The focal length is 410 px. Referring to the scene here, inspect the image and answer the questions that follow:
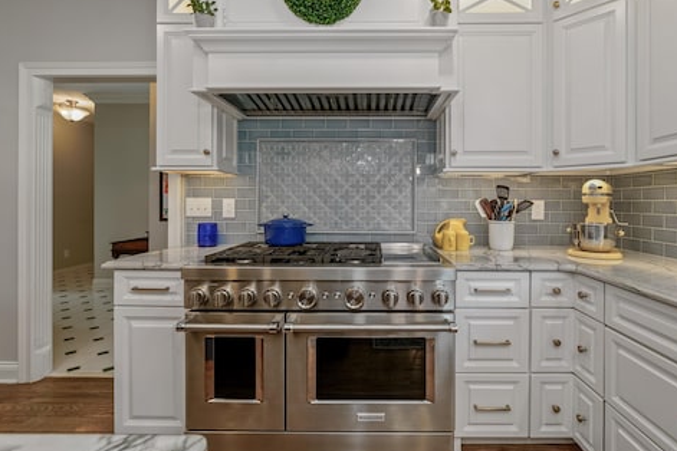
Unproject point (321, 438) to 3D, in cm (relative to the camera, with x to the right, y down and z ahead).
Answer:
(-7, 98, 197)

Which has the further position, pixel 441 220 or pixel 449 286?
pixel 441 220

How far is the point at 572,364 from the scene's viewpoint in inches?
76.2

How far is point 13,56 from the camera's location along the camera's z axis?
2991 millimetres

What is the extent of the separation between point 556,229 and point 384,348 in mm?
1459

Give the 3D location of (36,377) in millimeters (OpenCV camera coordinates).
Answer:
(-2057, 1035, 3091)

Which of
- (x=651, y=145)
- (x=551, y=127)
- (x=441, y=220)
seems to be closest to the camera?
(x=651, y=145)

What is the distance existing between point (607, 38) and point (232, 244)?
242 cm

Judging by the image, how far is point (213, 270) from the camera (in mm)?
1979

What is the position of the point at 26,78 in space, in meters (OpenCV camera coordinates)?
(-2.13, -1.02, 2.98)

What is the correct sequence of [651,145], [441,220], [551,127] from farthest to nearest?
1. [441,220]
2. [551,127]
3. [651,145]

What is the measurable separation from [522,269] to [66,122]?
7.31m

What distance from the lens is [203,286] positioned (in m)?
1.99

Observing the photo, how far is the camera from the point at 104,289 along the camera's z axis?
5.90 metres

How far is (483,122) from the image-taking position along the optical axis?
224 centimetres

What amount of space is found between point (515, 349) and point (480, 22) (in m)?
1.77

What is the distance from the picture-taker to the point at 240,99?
7.73 ft

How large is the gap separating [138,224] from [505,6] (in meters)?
6.19

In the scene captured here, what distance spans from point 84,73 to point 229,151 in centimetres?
127

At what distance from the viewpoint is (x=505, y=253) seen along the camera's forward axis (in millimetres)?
2264

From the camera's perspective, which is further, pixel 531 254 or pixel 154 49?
pixel 154 49

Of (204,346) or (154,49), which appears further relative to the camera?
(154,49)

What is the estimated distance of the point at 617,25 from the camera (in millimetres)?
1865
